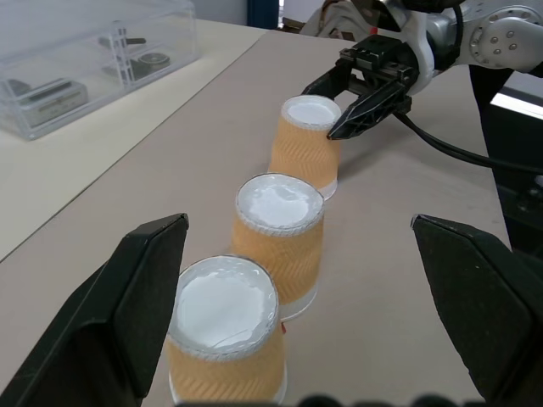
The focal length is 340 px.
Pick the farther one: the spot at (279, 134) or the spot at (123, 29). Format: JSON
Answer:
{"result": "spot at (123, 29)"}
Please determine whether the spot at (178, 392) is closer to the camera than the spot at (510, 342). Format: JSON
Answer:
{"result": false}
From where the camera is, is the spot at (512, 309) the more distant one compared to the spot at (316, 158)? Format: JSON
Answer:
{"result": false}
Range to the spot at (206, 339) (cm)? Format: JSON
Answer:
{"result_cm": 14.0}
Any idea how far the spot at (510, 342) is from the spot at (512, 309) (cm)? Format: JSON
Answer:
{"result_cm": 0.6}
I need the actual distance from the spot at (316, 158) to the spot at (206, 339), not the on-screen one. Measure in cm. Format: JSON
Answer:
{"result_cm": 19.9}
